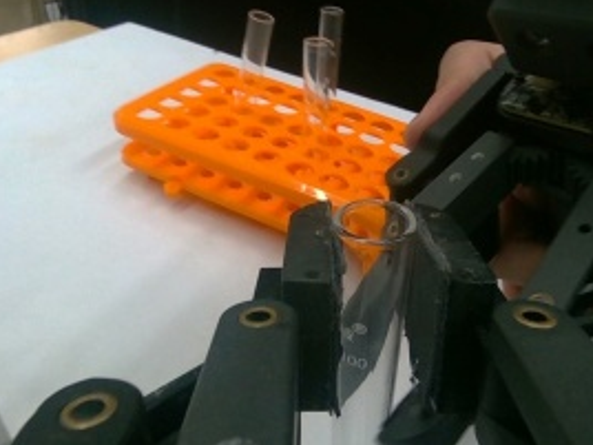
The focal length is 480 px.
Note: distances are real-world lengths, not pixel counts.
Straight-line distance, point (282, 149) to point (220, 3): 43.0 inches.
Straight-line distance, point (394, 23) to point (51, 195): 35.0 inches.
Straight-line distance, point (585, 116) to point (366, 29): 40.0 inches.
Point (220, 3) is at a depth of 49.3 inches.
